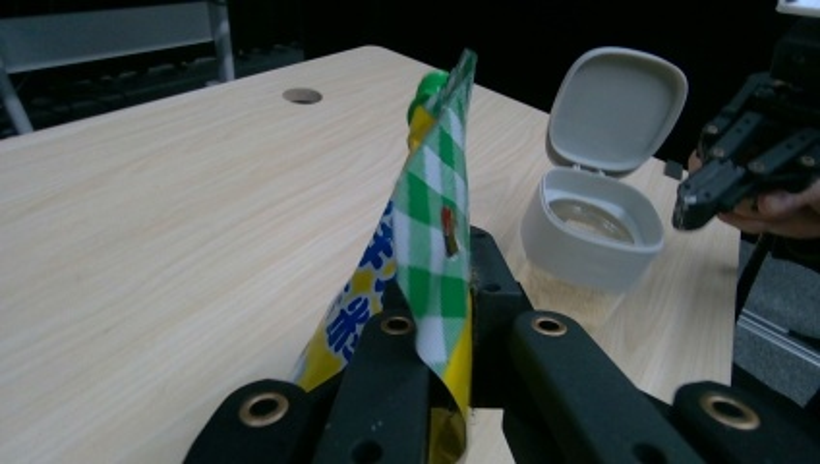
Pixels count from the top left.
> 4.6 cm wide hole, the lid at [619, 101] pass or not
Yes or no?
no
